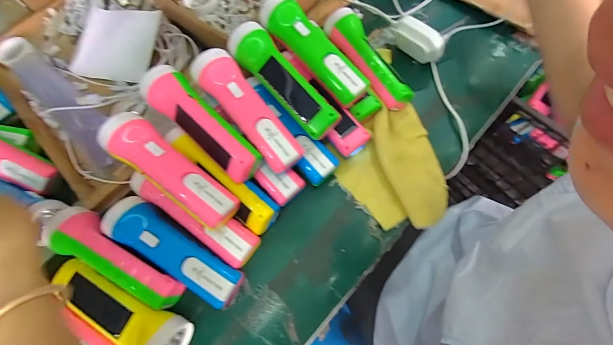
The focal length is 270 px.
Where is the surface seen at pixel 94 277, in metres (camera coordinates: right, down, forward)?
(-0.227, 0.112, 0.293)

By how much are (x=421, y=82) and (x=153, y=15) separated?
1.406 feet

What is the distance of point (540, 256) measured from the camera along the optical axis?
0.199 metres

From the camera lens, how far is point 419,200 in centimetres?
33.4

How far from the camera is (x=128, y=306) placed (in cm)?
27.9

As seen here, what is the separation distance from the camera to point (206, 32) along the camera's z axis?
1.221ft

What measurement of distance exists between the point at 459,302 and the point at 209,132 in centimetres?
29.2

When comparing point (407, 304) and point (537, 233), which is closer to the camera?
point (537, 233)

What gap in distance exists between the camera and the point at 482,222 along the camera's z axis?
37.8cm

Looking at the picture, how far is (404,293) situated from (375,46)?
0.367 metres

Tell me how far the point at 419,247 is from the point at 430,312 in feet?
0.302

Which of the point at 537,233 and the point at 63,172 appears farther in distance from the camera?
the point at 63,172

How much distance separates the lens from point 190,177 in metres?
0.291

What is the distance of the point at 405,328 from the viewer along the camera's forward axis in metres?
0.355

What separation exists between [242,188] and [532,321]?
0.267 metres

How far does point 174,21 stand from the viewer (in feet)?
1.427

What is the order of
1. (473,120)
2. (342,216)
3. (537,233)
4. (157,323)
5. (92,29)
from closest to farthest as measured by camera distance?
1. (537,233)
2. (157,323)
3. (342,216)
4. (473,120)
5. (92,29)

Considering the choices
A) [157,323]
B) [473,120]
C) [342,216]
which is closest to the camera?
[157,323]

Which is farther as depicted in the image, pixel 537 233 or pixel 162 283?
pixel 162 283

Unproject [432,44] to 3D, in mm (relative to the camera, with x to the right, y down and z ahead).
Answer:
(168, -170, 364)

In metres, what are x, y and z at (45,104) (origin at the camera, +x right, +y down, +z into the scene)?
(-0.351, -0.092, 0.368)

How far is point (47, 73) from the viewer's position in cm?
39.7

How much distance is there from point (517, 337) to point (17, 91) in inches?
26.07
